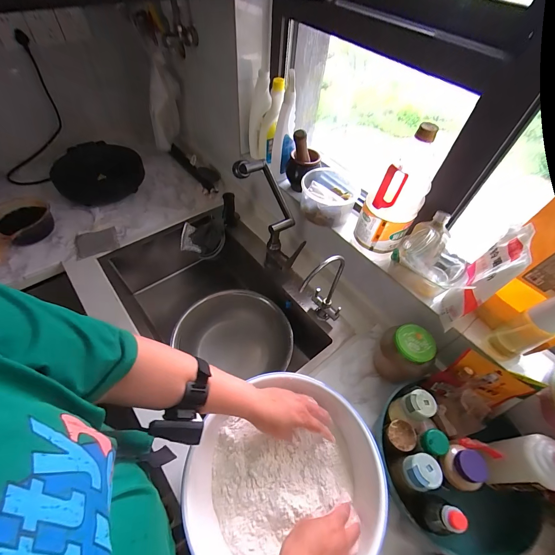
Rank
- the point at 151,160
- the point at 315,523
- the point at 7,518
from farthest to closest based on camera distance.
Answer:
the point at 151,160 > the point at 315,523 > the point at 7,518

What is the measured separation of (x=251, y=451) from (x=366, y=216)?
525 millimetres

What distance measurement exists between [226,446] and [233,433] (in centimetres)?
2.6

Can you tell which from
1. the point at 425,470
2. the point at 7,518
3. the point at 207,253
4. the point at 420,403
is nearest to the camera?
the point at 7,518

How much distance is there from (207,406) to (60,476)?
0.235 meters

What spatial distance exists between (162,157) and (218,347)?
78.1 cm

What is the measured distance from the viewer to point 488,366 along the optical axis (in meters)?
0.525

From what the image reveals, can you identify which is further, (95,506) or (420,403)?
(420,403)

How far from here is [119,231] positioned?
2.980 ft

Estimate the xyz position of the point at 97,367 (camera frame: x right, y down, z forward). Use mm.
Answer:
(-191, 95, 303)

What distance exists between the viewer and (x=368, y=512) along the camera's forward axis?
1.614 ft

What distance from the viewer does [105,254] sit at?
33.38 inches

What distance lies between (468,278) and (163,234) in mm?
839

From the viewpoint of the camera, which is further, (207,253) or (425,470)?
(207,253)

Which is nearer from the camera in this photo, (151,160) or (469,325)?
(469,325)

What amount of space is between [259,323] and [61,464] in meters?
0.677

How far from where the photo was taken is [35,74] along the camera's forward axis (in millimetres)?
1004

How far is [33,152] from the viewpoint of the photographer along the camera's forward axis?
3.538 ft

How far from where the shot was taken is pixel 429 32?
47.9cm

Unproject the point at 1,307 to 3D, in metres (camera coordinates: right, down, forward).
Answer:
(-0.223, 0.024, 0.231)

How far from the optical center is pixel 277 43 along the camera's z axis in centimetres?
74.9

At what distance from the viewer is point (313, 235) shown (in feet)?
2.841

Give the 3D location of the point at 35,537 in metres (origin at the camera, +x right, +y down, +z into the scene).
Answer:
(-0.144, 0.155, 0.170)
